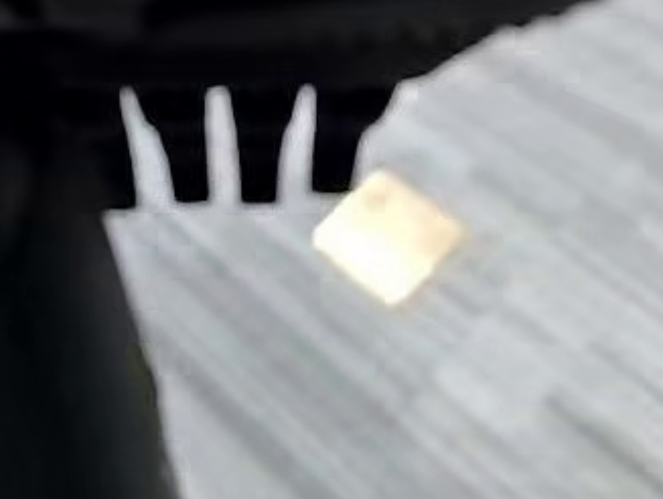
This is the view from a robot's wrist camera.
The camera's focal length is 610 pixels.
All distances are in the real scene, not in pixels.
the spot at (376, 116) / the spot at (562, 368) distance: 21.8 inches
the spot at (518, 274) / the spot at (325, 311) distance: 7.8 inches
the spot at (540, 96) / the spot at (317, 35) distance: 27.9 inches
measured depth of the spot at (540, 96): 28.1 inches
